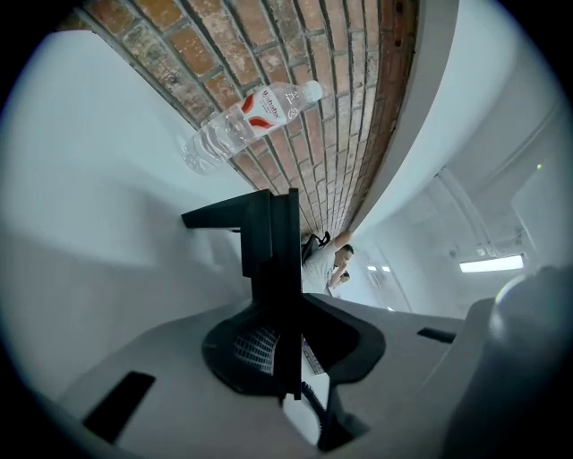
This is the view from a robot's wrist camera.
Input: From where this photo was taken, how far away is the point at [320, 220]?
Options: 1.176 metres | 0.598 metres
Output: 1.176 metres
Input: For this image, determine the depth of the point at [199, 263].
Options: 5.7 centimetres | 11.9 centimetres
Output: 11.9 centimetres
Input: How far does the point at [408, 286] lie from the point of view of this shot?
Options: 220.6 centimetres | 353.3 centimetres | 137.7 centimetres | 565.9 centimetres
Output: 220.6 centimetres
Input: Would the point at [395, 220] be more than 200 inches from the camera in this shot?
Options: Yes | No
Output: No
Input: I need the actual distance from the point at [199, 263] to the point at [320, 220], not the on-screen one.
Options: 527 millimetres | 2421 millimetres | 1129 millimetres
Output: 1129 millimetres
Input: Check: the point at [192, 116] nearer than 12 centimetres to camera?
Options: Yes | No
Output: No
